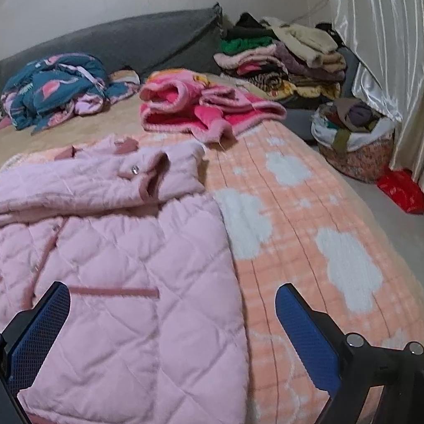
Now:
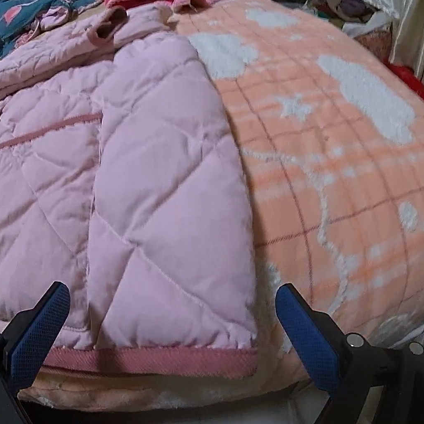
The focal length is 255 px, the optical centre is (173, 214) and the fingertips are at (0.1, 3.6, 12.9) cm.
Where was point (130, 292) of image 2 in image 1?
[184, 416]
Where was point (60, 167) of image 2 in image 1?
[133, 332]
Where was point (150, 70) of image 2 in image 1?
[194, 261]
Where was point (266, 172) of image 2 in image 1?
[261, 348]
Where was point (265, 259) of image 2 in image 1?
[252, 398]
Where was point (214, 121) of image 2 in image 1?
[235, 320]
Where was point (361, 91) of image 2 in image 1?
[343, 266]
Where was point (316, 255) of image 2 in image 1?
[282, 395]
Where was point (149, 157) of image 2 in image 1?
[196, 346]
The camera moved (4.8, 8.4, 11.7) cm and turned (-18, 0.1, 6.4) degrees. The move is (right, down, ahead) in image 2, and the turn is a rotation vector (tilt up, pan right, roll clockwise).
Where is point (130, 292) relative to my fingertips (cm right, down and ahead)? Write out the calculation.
Same point in image 1: (184, 416)
Lens distortion: too large to triangulate
Estimated depth ≈ 11.3 cm
Right of the camera ≈ -2.0 cm
Down from the camera ≈ 3.6 cm
From the fingertips = (right, down, depth) − fingertips = (-2.0, 3.6, 11.3) − (0.1, 3.6, 12.9) = (-2.1, 0.0, -1.6) cm
Is that point where the fingertips would close? maybe
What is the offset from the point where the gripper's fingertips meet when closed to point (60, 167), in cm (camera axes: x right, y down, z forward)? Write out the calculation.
Same point in image 1: (133, 332)
Lens distortion: too large to triangulate
Estimated depth ≈ 17.1 cm
Right of the camera ≈ -8.2 cm
Down from the camera ≈ -3.4 cm
From the fingertips = (right, down, depth) − fingertips = (-8.2, -3.4, 17.1) − (0.1, 3.6, 12.9) = (-8.3, -7.0, 4.2) cm
Is that point where the fingertips would close? no
